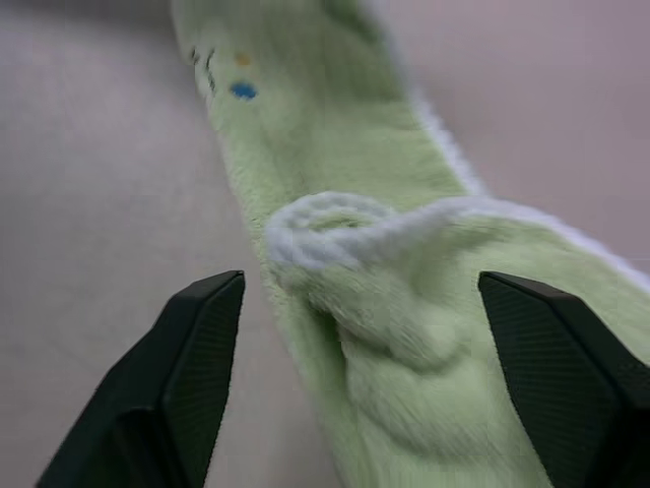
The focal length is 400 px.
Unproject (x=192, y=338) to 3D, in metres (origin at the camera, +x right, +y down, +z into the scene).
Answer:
(-0.021, 0.016, 0.067)

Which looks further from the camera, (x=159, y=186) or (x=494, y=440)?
(x=159, y=186)

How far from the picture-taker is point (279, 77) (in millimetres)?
211

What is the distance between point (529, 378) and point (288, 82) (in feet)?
0.597

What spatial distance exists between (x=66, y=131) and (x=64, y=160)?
1.8cm

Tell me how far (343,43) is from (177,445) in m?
0.228

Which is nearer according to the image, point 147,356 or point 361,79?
point 147,356

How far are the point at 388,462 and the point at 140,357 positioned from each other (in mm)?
77

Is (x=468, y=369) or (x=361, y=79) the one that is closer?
(x=468, y=369)

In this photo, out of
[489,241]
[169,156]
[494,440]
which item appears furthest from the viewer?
[169,156]

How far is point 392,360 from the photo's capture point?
0.353 ft

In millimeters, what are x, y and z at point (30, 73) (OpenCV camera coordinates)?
(-151, -89, 207)

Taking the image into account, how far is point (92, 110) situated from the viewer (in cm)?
20.3

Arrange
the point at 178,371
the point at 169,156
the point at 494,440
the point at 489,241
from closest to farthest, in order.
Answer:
the point at 178,371 < the point at 494,440 < the point at 489,241 < the point at 169,156

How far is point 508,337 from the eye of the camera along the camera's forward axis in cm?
9.1

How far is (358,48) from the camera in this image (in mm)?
232

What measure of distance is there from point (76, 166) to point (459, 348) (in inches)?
7.20

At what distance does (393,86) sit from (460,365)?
0.173m

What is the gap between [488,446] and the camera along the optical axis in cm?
10.0

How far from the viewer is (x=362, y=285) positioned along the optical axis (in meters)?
0.100

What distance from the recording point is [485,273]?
0.102 metres

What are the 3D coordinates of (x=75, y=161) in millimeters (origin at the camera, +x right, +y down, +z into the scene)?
(-115, -39, 188)

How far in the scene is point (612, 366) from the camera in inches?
2.44
